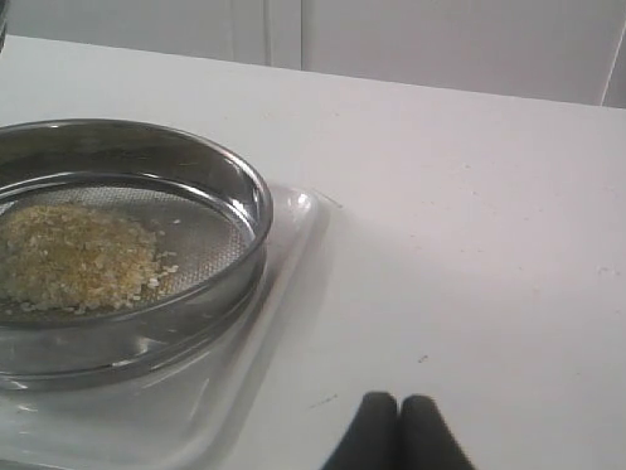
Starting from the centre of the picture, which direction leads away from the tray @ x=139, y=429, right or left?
right
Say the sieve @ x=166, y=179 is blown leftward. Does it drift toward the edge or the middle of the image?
the edge
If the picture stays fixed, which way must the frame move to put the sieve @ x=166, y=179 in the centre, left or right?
left
